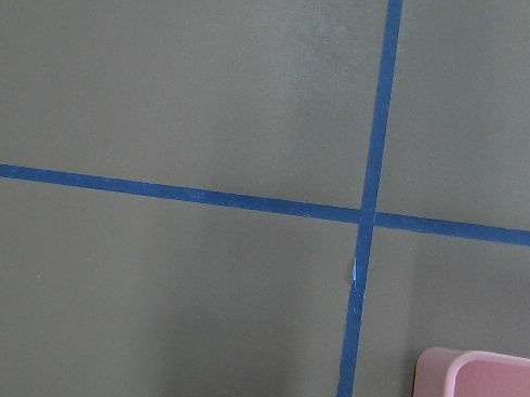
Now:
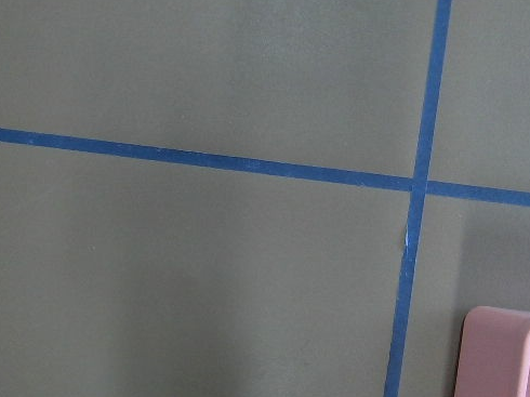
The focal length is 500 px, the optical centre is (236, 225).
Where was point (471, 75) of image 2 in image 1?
[419, 106]
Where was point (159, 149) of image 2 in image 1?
[107, 179]
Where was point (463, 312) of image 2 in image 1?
[414, 354]
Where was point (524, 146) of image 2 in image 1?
[477, 178]
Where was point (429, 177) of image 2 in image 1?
[377, 209]
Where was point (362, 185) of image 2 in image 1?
[308, 217]
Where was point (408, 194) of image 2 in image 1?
[355, 226]
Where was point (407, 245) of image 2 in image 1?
[354, 279]
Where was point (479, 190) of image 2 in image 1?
[431, 223]
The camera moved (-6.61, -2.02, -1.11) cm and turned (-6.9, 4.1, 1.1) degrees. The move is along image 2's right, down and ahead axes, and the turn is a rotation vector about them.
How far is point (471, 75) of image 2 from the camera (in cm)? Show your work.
In image 1: (419, 106)
Lens distortion: small
Without the rotation = (419, 106) rotated by (6.9, -4.1, -1.1) degrees = (382, 41)
Disparity in x = 382 - 471 = -89 px
Pixels from centre = 382 - 236 = 146 px
Depth = (focal length * move right - pixels from centre * move ahead) / disparity = (500 * (-6.61) - 146 * (-1.11)) / (-89) = (-3305 - (-162.06)) / (-89) = -3142.94 / (-89) = 35.3 cm
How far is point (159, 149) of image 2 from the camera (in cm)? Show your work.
In image 1: (107, 179)
Lens distortion: small
Without the rotation = (107, 179) rotated by (6.9, -4.1, -1.1) degrees = (64, 119)
Disparity in x = 64 - 159 = -95 px
Pixels from centre = 64 - 236 = -172 px
Depth = (focal length * move right - pixels from centre * move ahead) / disparity = (500 * (-6.61) - (-172) * (-1.11)) / (-95) = (-3305 - 190.92) / (-95) = -3495.92 / (-95) = 36.8 cm
